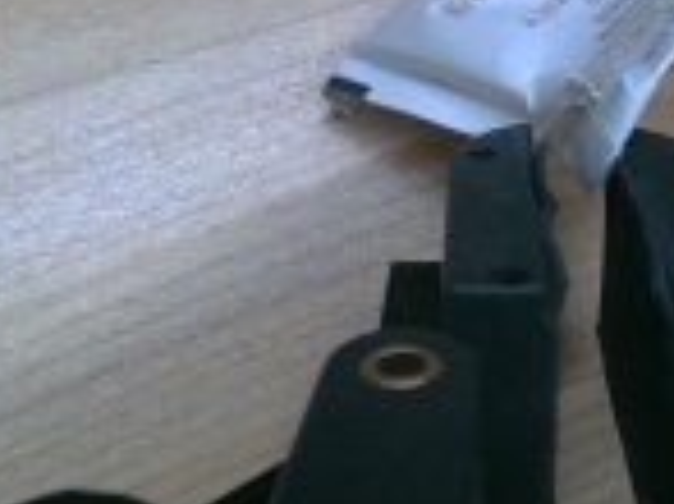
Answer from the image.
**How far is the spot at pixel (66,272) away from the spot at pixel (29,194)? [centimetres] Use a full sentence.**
The estimated distance from the spot at pixel (29,194) to the spot at pixel (66,272) is 1.0cm.

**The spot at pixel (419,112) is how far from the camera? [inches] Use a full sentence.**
From the lens, the spot at pixel (419,112) is about 4.0in away.

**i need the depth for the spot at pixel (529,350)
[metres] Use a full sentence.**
The spot at pixel (529,350) is at a depth of 0.075m.

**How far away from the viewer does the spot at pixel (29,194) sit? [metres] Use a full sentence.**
From the lens, the spot at pixel (29,194) is about 0.117m away.

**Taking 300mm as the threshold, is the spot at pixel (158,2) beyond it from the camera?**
No.

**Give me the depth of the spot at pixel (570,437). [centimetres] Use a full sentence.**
The z-distance from the camera to the spot at pixel (570,437) is 9.6cm.

